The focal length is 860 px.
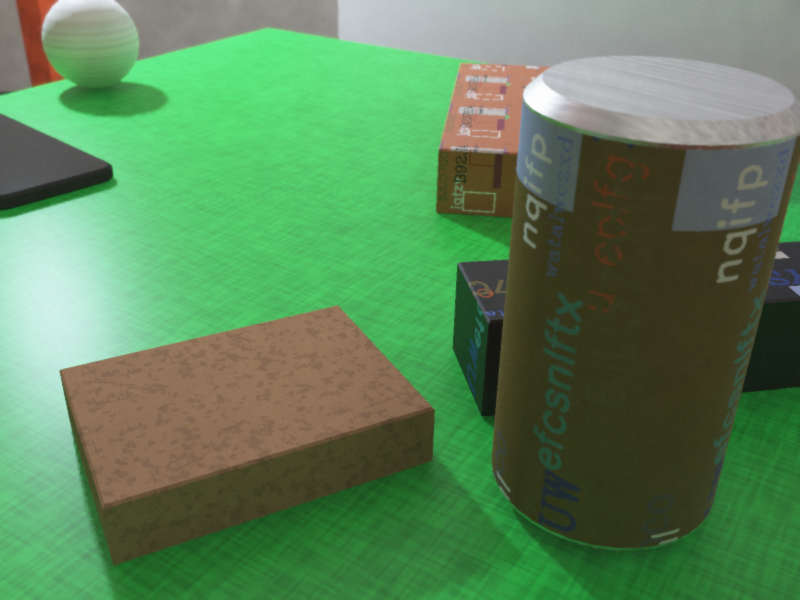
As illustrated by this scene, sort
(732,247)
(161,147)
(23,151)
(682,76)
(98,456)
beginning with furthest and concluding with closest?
(161,147) > (23,151) > (98,456) > (682,76) > (732,247)

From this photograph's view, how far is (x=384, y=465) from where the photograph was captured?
261mm

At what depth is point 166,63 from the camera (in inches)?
28.03

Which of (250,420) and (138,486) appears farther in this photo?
(250,420)

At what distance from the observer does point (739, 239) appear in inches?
7.54

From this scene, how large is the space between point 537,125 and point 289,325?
0.134 metres

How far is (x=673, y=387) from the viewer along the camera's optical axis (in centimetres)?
20.8

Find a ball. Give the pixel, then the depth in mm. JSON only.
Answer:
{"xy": [90, 42], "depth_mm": 600}

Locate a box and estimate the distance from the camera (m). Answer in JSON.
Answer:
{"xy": [239, 427], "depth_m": 0.250}

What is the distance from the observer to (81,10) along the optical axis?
599mm

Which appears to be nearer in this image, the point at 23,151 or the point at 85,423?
the point at 85,423

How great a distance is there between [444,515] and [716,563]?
0.076m

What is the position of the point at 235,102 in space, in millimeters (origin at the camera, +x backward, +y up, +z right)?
(-616, 141, -118)

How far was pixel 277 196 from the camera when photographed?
0.462 meters

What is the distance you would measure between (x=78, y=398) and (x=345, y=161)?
0.926ft

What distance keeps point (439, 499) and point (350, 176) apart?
10.65 inches

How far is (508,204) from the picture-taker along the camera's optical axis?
438mm

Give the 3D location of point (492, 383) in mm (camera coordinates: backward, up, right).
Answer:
(-285, -28, 31)

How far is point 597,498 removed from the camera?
22.6cm
